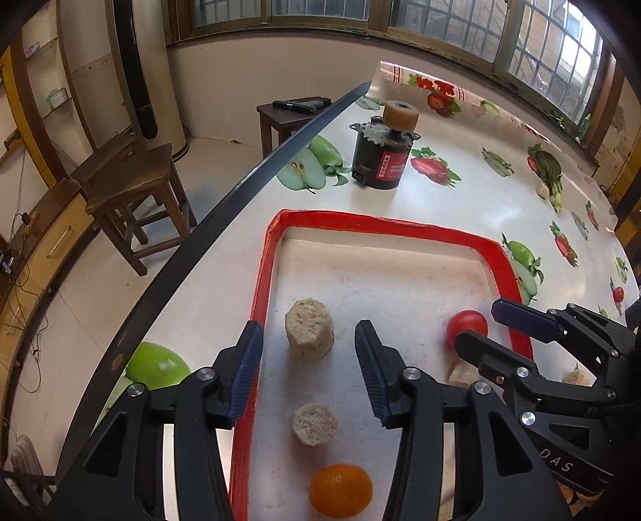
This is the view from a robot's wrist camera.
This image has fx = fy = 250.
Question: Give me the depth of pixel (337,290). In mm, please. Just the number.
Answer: 174

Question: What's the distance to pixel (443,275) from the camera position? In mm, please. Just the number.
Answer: 187

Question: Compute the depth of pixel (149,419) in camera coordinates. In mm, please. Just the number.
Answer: 57

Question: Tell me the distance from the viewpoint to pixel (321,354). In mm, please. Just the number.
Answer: 141

